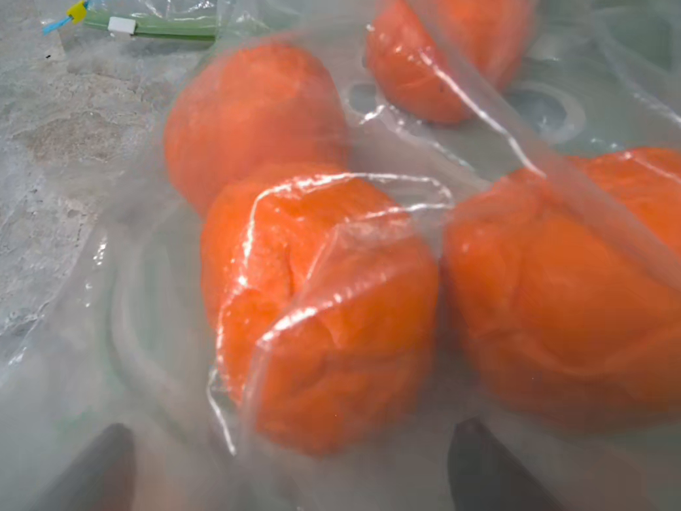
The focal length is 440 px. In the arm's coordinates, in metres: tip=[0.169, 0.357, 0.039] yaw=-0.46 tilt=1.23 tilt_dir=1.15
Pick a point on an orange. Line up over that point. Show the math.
Orange: at (547, 310)
Where the gripper would land: (297, 488)
Error right in the picture: about 0.061 m
Error up in the picture: about 0.023 m
Picture right, in the arm's axes = (cos(yaw), sin(yaw)) = (cos(-0.46), sin(-0.46)) = (0.896, -0.444)
Picture up, in the arm's axes = (-sin(yaw), cos(yaw)) = (0.444, 0.896)
Move = error right * picture right + error up * picture up = 0.061 * (0.896, -0.444) + 0.023 * (0.444, 0.896) = (0.065, -0.006) m
Target = tip + move = (0.169, 0.357) + (0.065, -0.006) = (0.234, 0.351) m
Length of the move = sqrt(0.065^2 + (-0.006)^2) = 0.065 m
Lined up before the move (within 0.02 m)? 0.065 >= 0.02, so no
